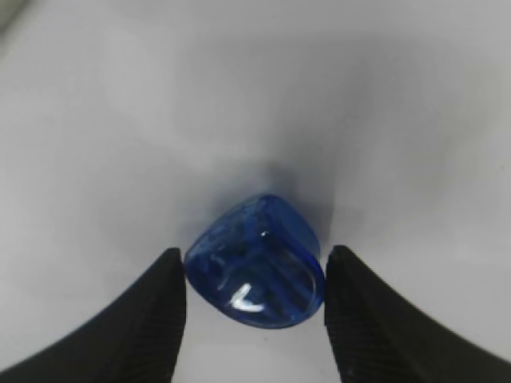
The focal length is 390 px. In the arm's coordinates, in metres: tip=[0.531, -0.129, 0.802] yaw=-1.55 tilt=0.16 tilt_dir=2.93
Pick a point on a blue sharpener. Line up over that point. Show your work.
Blue sharpener: at (255, 272)
Going straight down, the gripper lands at: (253, 258)
Offset right in the picture ~ 0.001 m
Offset up in the picture ~ 0.001 m
Picture right, in the arm's axes = (cos(yaw), sin(yaw)) = (cos(-1.55), sin(-1.55)) = (0.021, -1.000)
Picture up, in the arm's axes = (-sin(yaw), cos(yaw)) = (1.000, 0.021)
Move = offset right * picture right + offset up * picture up = 0.001 * (0.021, -1.000) + 0.001 * (1.000, 0.021) = (0.001, -0.001) m
Goal = tip + move = (0.531, -0.129) + (0.001, -0.001) = (0.532, -0.130) m
Length of the move = sqrt(0.001**2 + (-0.001)**2) = 0.001 m
Lined up before moving (within 0.02 m)? 0.001 < 0.02, so yes
